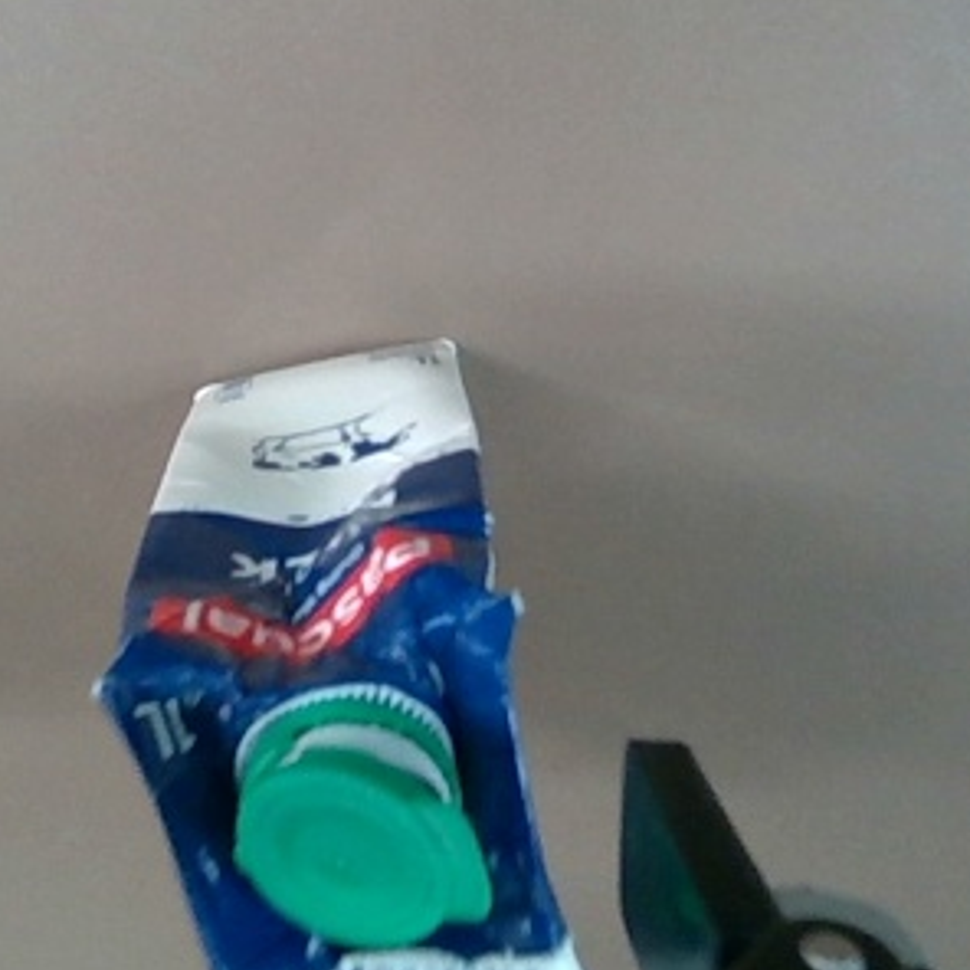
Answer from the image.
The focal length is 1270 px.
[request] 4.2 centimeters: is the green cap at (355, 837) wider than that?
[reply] No
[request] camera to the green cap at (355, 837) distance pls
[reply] Roughly 16.7 centimeters.
